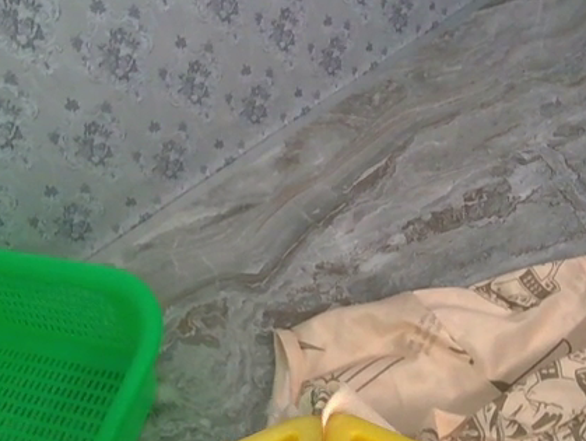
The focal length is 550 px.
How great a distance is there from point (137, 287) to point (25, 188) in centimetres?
17.7

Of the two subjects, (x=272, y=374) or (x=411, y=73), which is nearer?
(x=272, y=374)

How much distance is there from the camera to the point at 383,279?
491 mm

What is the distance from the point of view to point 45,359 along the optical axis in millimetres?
487

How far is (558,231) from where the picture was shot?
19.29 inches

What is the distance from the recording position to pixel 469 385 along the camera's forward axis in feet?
1.336

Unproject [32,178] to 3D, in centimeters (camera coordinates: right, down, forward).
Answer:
(-23.5, -3.8, 50.4)

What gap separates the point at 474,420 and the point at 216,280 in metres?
0.263

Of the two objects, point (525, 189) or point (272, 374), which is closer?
point (272, 374)

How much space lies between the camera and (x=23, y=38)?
1.436ft

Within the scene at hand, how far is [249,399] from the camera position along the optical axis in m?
0.440

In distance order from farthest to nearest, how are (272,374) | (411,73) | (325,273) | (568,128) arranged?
1. (411,73)
2. (568,128)
3. (325,273)
4. (272,374)

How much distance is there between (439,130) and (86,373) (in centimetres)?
42.7

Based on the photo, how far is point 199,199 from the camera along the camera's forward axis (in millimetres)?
594

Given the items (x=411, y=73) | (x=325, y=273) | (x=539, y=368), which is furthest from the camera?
(x=411, y=73)

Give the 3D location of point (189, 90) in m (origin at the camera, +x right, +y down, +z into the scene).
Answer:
(-0.103, -0.130, 0.559)

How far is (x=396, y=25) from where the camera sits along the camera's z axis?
699 millimetres

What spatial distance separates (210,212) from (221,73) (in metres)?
0.143

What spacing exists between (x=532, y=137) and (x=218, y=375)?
1.299 ft

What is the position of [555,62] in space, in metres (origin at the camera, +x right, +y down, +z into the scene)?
(0.309, -0.186, 0.637)

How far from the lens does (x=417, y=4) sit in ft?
2.307

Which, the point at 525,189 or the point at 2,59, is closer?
the point at 2,59

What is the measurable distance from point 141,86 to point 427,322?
33.7 cm
